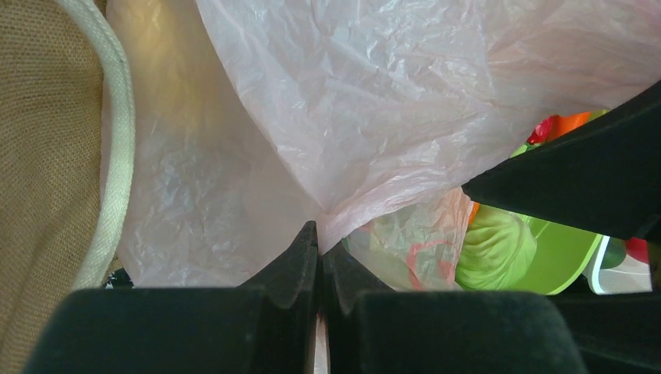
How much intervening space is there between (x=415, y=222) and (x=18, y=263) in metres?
0.267

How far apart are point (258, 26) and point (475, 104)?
112 millimetres

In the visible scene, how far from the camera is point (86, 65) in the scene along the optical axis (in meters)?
0.216

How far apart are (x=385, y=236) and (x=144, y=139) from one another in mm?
208

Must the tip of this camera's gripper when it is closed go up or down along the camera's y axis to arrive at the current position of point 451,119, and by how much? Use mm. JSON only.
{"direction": "up", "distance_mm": 52}

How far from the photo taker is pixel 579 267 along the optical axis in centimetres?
39.0

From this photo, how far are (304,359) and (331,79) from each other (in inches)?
5.32

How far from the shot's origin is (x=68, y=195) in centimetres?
23.1

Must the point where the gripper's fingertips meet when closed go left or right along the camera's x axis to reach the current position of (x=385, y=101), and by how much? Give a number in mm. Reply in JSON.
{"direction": "right", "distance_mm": 32}

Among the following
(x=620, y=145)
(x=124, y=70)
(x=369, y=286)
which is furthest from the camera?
(x=124, y=70)

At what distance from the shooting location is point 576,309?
8.5 centimetres

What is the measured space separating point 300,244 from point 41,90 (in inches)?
7.22

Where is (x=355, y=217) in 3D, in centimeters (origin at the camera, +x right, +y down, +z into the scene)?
(1.2, 1.1, 13.2)

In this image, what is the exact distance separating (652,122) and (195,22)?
24.1cm

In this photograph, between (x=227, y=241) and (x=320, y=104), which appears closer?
(x=320, y=104)

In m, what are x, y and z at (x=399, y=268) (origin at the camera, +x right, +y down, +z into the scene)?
(0.067, 0.069, 0.299)

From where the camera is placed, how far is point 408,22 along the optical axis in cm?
16.8

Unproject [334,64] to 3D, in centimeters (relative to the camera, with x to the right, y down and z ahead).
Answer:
(0.5, -6.2, 16.6)

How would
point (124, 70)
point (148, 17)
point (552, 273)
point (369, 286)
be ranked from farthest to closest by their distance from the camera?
point (552, 273) → point (148, 17) → point (124, 70) → point (369, 286)

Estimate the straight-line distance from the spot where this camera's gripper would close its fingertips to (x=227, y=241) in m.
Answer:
0.122

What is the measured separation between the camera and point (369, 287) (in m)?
0.080

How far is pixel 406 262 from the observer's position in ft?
0.975

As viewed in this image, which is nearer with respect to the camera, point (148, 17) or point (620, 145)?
point (620, 145)

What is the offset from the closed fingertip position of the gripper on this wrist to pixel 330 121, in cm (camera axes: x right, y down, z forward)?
(0.5, -5.1, 1.6)

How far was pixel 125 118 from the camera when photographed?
206mm

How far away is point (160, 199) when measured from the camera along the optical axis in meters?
0.246

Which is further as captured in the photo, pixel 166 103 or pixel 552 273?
pixel 552 273
